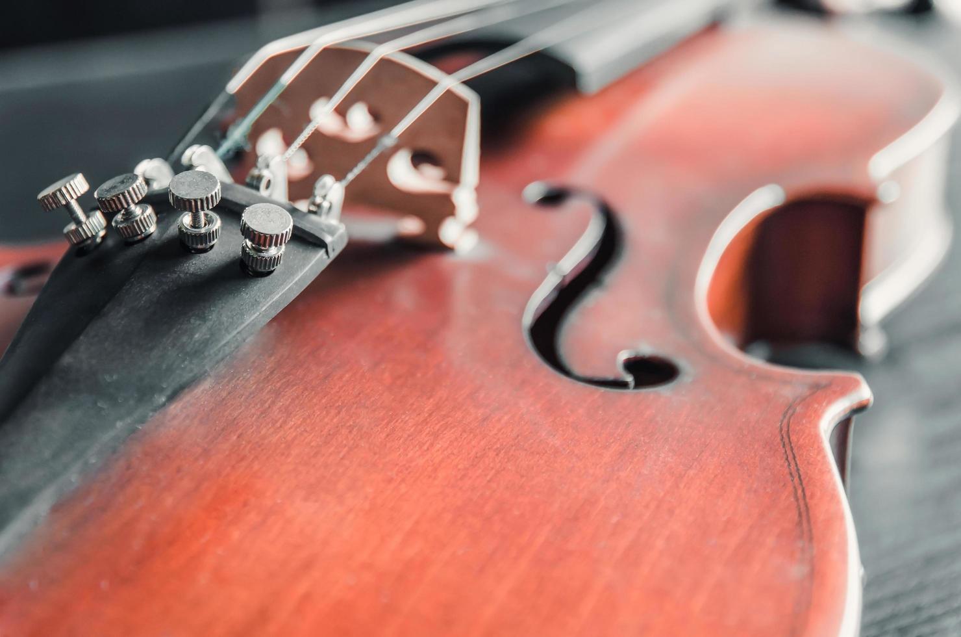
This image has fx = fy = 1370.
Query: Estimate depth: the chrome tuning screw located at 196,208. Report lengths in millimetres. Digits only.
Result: 178
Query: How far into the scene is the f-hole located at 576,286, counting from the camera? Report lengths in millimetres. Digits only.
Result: 218
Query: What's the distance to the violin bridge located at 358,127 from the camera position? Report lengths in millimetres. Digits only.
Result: 232
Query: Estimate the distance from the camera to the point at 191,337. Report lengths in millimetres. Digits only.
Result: 174
